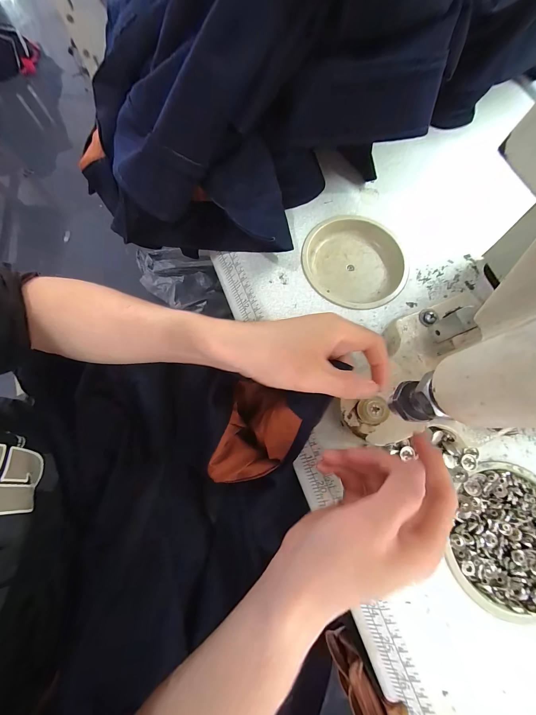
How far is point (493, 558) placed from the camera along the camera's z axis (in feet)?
0.758

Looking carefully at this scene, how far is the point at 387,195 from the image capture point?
0.345 m

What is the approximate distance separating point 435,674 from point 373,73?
0.483 meters

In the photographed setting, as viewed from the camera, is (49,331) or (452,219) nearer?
(49,331)

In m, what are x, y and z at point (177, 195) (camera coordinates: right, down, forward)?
(-0.083, -0.148, 0.242)

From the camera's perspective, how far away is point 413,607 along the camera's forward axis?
217mm

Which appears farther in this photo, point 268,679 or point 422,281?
point 422,281

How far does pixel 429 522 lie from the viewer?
166 millimetres

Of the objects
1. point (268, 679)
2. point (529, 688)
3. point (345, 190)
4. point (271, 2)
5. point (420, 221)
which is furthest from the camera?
point (420, 221)

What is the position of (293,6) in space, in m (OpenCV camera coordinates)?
(0.017, -0.237, 0.179)

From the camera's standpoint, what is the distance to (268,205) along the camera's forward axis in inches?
10.51

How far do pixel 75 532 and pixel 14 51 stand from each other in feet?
7.329

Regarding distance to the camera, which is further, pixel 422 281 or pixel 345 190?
pixel 345 190

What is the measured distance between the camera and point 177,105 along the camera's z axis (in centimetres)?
19.9

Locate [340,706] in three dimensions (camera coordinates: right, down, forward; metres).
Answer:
(0.290, 1.401, 1.064)

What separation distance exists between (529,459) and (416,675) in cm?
20.5

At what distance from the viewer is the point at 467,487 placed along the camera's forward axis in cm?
24.4

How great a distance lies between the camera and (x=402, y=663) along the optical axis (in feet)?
0.693

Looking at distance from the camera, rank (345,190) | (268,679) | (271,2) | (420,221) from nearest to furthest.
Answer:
1. (268,679)
2. (271,2)
3. (345,190)
4. (420,221)

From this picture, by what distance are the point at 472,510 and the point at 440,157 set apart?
1.428 feet

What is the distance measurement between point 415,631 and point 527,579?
0.350 feet

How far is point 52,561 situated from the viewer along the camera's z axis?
26.4cm

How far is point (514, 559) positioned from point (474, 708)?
0.110 metres
